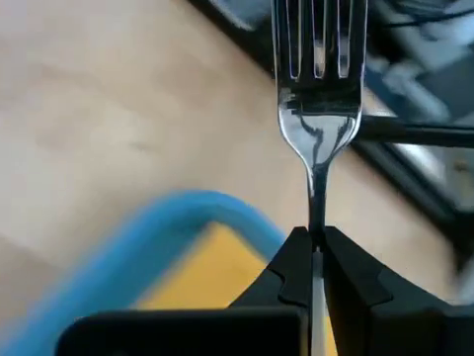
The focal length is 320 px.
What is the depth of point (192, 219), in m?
0.199
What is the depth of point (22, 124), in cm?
17.8
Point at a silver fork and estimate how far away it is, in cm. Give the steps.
Location: (317, 79)
Opposite edges: (279, 122), (358, 122)
Span in pixels = 358 − 279 = 79 px
Physical span ≈ 2.3 cm
Depth = focal length × physical span ÷ span in pixels = 320 × 2.3 ÷ 79 = 9.3 cm
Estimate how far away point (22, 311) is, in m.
0.144
